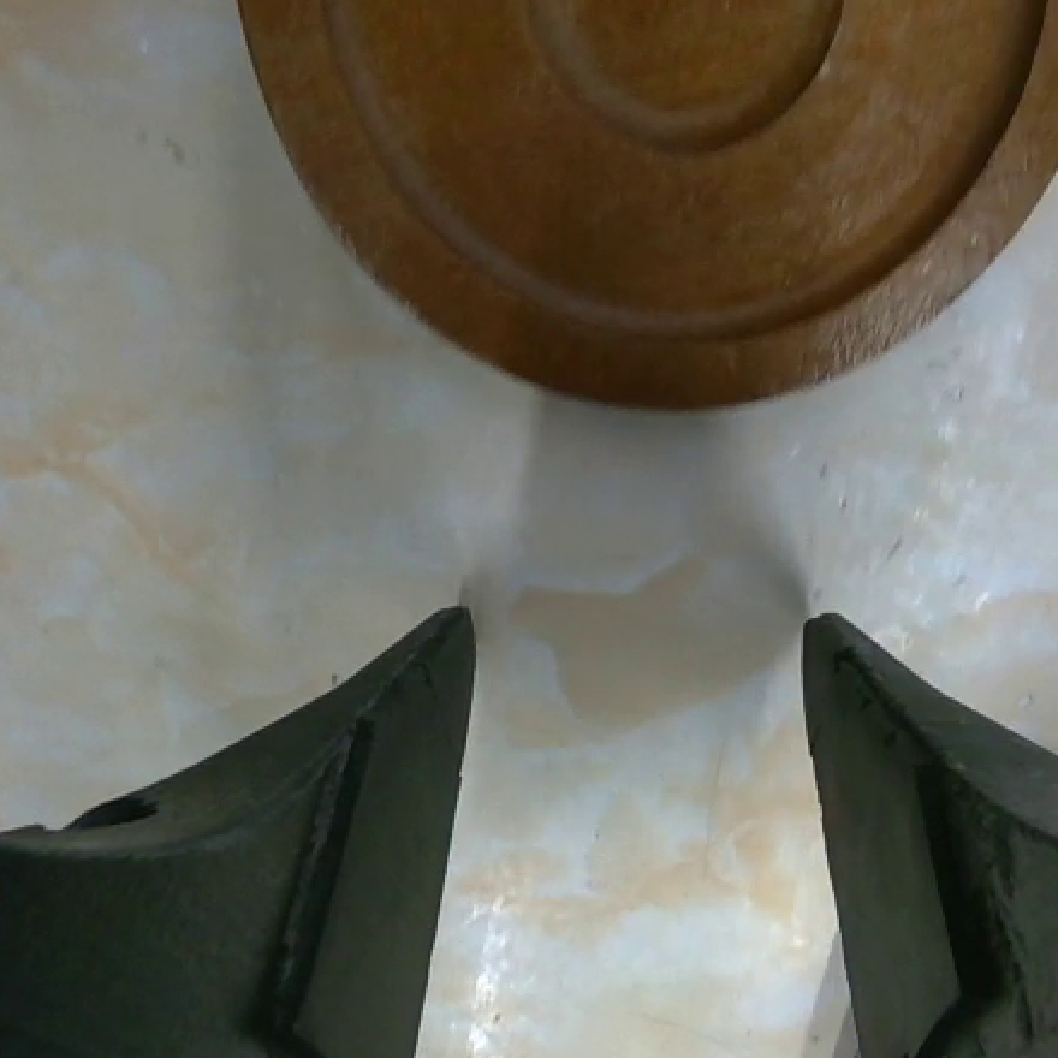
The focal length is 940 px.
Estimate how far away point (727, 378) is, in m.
0.14
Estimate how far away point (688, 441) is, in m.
0.14
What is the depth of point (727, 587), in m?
0.15
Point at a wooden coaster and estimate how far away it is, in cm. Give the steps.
Pixel: (676, 174)
Opposite edges: (299, 173), (1051, 173)
Apparent span = 1051 - 299 = 752 px
Real span ≈ 10.0 cm
Distance = focal length · real span / apparent span = 940 · 10.0 / 752 = 12.5 cm
